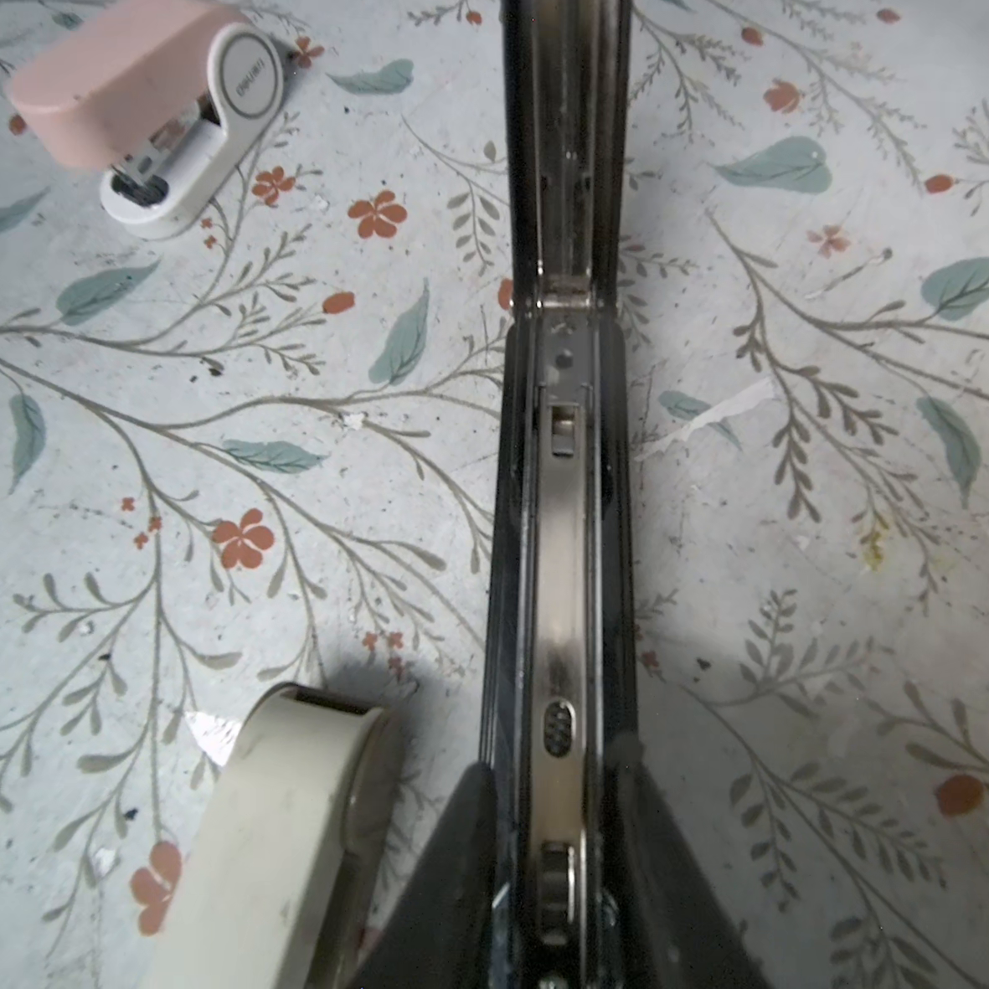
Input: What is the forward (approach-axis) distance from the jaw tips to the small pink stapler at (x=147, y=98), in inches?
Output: around 4.5 in
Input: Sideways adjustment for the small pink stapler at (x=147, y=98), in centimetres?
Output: 10.6 cm left
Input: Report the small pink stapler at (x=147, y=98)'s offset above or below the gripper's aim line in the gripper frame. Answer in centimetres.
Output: 10.4 cm up
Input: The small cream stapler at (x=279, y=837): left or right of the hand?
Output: left
